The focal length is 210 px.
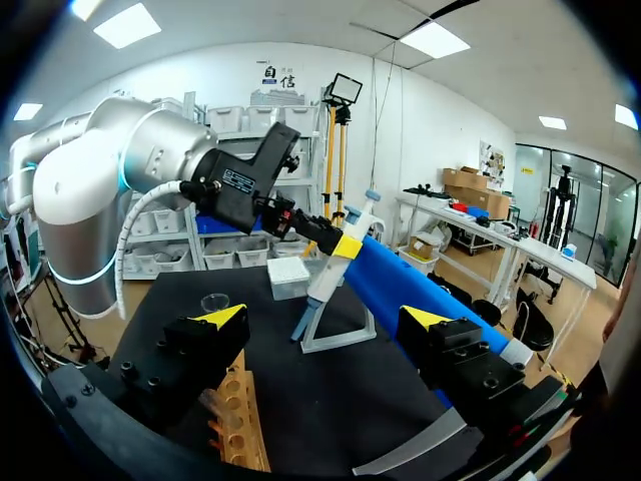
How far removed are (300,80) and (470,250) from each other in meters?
3.13

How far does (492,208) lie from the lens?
7.402 feet

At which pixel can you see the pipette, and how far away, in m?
[322, 286], 0.250 m

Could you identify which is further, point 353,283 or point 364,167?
point 364,167

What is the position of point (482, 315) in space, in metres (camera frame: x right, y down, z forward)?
(1.148, 0.588, 1.140)

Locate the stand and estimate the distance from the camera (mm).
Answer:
(335,339), 406 mm

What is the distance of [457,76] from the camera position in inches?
75.46

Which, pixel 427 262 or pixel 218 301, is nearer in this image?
pixel 218 301

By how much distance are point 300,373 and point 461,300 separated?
3.036 feet

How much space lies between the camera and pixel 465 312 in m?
0.12

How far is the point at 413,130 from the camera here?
2500 mm

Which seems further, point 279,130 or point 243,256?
point 243,256

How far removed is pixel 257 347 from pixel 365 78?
2.83 m

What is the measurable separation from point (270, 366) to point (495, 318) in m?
1.52

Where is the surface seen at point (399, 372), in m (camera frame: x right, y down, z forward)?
(0.144, 0.267, 0.327)

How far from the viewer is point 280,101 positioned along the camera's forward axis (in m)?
1.92

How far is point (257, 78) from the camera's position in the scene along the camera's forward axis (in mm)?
1757

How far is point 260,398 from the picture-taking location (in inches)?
10.66

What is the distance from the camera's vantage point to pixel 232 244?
2028mm
